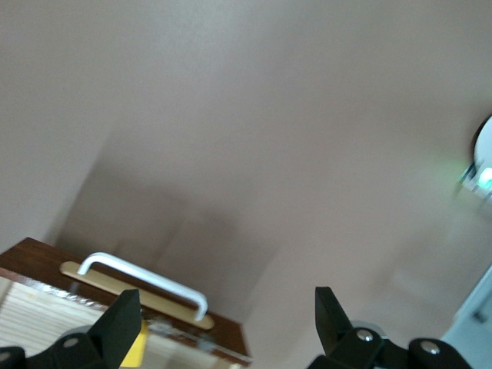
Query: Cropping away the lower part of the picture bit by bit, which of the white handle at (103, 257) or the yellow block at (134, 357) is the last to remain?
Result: the white handle
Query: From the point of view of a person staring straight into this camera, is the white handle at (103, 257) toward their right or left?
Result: right
